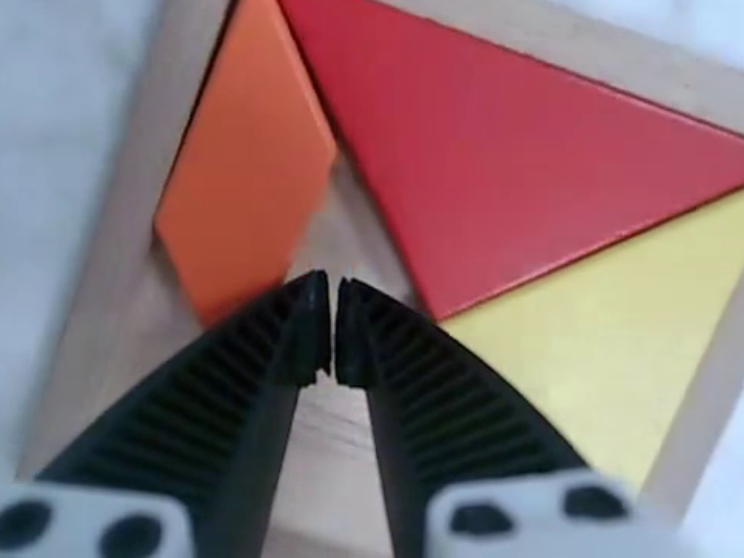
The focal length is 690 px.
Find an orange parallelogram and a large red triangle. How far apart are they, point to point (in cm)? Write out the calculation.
Orange parallelogram: at (250, 148), depth ~ 11.9 cm
Large red triangle: at (490, 159), depth ~ 11.9 cm
Gap across the image ~ 4.1 cm
Depth gap = 11.9 - 11.9 = 0.0 cm
Straight-line distance = sqrt(gap across the image**2 + depth gap**2) = sqrt(4.1**2 + 0.0**2) = 4.1 cm
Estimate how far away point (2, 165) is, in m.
0.12
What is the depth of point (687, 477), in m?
0.13
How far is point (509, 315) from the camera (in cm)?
12.4
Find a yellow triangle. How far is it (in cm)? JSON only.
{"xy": [612, 342], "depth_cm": 12.4}
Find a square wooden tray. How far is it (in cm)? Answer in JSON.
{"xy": [144, 210], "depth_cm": 12.3}
